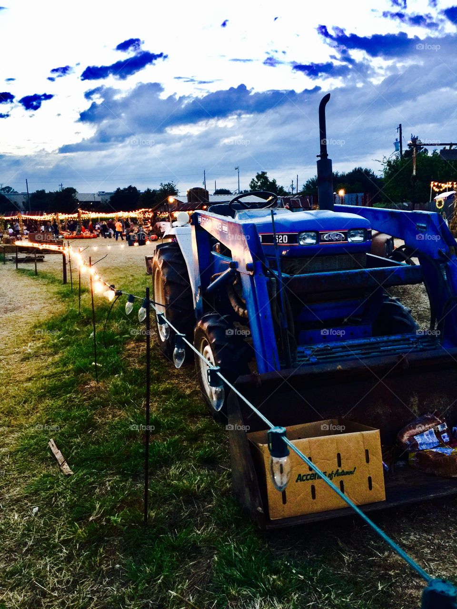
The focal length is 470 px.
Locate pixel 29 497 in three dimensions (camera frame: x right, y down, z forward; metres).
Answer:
(-1.28, 1.25, 3.05)

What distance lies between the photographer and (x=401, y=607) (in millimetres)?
2057

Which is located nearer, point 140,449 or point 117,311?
point 140,449

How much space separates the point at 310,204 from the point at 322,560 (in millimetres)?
29264

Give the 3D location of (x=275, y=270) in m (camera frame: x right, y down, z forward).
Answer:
(0.37, -0.27, 3.70)

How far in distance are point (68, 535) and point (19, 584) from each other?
0.36m

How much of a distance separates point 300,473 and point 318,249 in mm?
1810

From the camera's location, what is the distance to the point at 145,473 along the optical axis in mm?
2826

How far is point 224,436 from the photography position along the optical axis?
12.2 feet

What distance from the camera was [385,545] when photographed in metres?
2.46

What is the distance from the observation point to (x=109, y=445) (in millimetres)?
3613

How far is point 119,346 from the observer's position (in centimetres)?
609

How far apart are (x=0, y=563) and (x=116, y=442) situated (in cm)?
125

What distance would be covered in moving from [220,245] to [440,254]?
7.10ft

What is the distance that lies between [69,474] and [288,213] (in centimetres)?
287

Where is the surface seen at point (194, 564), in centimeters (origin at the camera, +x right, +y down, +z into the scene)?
(-17, 131, 239)

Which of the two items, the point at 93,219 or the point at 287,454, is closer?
the point at 287,454

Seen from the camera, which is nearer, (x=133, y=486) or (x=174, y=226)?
(x=133, y=486)

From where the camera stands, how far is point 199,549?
2.50 m

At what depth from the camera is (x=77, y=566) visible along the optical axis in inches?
95.1

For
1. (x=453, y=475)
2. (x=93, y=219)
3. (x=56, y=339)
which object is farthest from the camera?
(x=93, y=219)

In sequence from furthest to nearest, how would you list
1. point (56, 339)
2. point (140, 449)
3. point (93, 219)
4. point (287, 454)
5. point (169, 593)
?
point (93, 219) > point (56, 339) > point (140, 449) > point (169, 593) > point (287, 454)

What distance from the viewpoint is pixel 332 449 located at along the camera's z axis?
2613 millimetres
